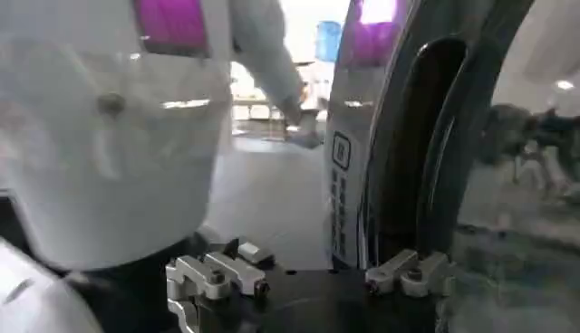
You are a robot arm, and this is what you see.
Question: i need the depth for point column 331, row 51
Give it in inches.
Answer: around 130.6in

